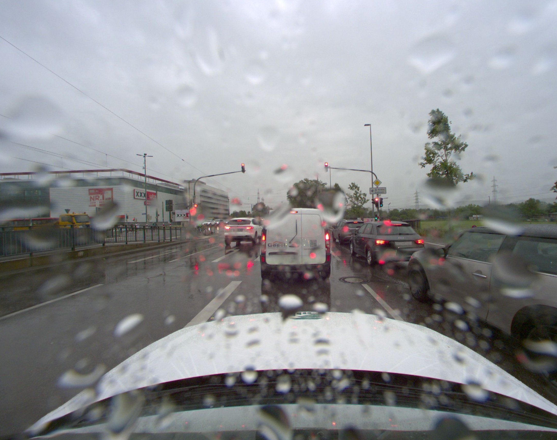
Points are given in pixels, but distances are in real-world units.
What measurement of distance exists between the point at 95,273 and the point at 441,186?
19.3 metres

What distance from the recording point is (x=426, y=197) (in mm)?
20672

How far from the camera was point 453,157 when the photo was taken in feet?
52.0

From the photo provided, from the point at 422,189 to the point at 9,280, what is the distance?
24.4 m

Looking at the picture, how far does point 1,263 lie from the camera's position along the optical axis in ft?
24.9

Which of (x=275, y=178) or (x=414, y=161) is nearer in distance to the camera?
(x=275, y=178)

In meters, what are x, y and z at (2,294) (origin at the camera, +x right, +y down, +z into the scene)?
(-7.64, 2.04, 7.64)

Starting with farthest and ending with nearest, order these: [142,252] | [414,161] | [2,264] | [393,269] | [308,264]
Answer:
1. [414,161]
2. [142,252]
3. [2,264]
4. [393,269]
5. [308,264]

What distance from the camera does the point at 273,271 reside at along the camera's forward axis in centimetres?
588

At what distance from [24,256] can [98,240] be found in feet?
8.44

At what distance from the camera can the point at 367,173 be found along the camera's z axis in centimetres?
2237

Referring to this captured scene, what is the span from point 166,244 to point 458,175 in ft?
60.4

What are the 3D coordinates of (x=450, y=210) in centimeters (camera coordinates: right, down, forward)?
(1143, -64, 1551)

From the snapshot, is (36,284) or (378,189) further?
(378,189)

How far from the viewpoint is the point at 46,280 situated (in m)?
8.81

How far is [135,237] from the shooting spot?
13.6 meters

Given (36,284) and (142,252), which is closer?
(36,284)

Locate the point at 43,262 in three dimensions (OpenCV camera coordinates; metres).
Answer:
(-7.53, 1.36, 8.75)

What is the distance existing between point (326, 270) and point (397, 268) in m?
2.56

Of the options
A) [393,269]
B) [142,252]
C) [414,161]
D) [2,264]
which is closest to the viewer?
[393,269]

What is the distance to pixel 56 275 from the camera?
30.0ft

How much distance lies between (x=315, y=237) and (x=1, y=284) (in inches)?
317

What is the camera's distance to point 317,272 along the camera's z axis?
229 inches
